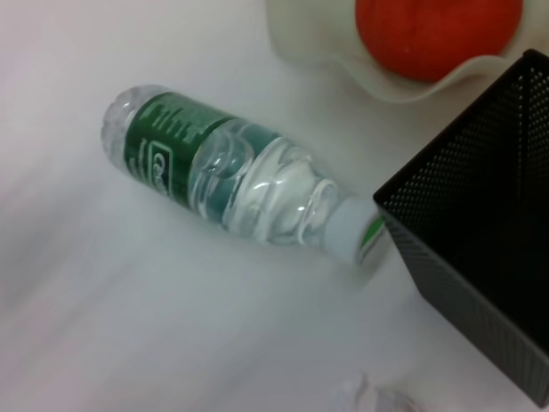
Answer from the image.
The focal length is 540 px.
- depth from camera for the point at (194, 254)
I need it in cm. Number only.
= 32.4
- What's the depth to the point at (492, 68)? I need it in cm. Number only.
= 27.6
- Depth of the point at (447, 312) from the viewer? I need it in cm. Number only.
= 23.4
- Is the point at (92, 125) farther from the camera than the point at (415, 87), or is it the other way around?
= point at (92, 125)
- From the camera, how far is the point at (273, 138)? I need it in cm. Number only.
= 28.2
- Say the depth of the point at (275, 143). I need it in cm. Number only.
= 27.8
